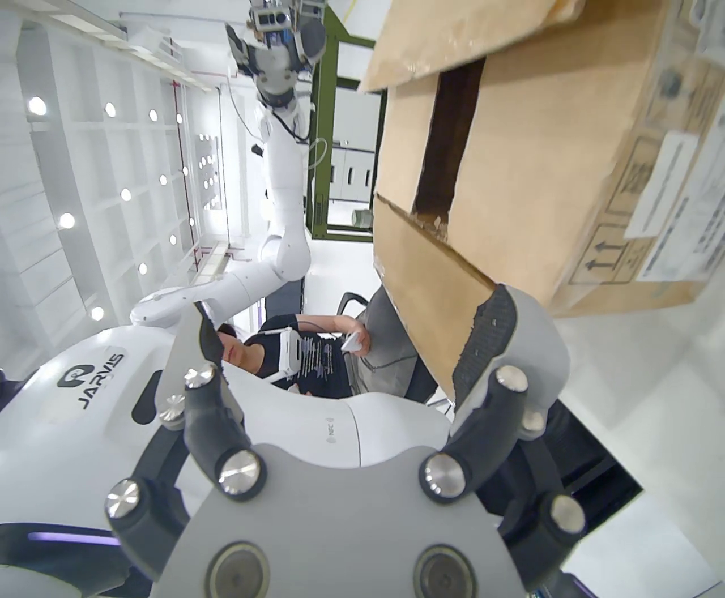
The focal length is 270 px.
distance from camera to pixel x=99, y=203, in cm? Roughly is fine. Number only.
437

Give me the depth of pixel x=467, y=492. Answer in cm. Roughly is fine. Number only.
5

Tell me the distance from the viewpoint to pixel x=628, y=162. Answer in cm. Roughly is fine. Number only.
10

So how far away from us is pixel x=259, y=367 in this picture, in cm? Roughly is fine. Number only.
94

I want to know how far pixel x=259, y=367 is from pixel x=467, y=492. Answer in cm. Roughly is fine. Number only.
98

